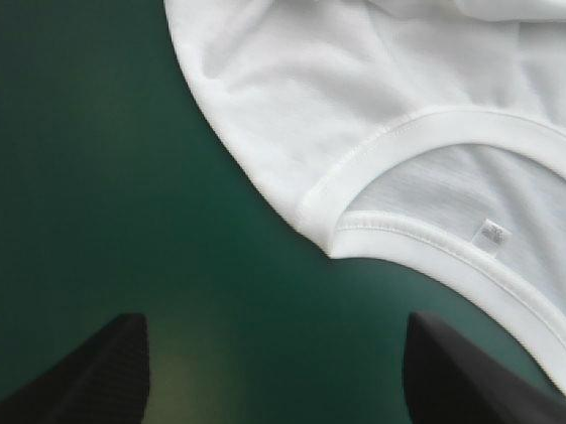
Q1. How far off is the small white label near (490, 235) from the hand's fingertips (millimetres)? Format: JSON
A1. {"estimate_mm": 186}

